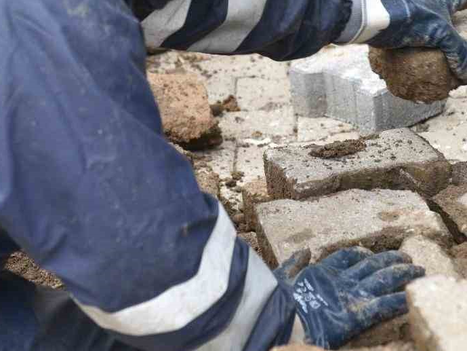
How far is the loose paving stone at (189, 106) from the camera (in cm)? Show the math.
Opposite edges: (173, 72), (197, 150)
Real size ≈ 31.1 cm
Apparent size = sqrt((197 - 173)^2 + (150 - 72)^2) = 82 px
Focal length ≈ 1220 px
Depth = focal length * real size / apparent size = 1220 * 31.1 / 82 = 462.7 cm
